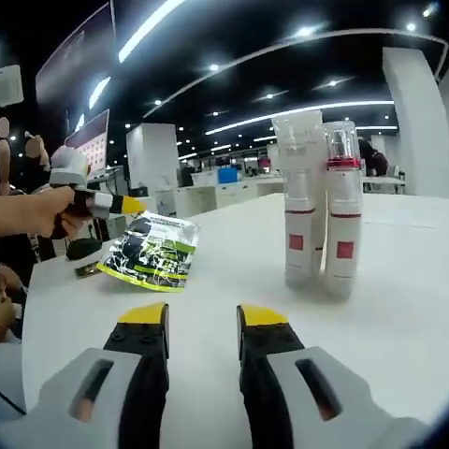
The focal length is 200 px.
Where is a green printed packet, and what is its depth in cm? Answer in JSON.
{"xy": [151, 251], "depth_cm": 24.9}
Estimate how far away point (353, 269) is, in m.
0.132
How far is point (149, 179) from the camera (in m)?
4.549
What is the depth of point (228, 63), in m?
2.413
